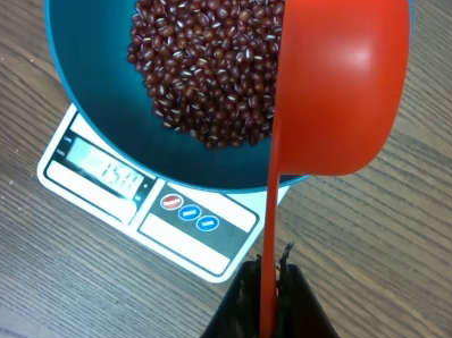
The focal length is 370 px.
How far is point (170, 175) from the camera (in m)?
0.17
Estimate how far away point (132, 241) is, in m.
0.27
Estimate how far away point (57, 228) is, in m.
0.26
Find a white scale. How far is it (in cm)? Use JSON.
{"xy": [197, 226], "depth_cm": 25.4}
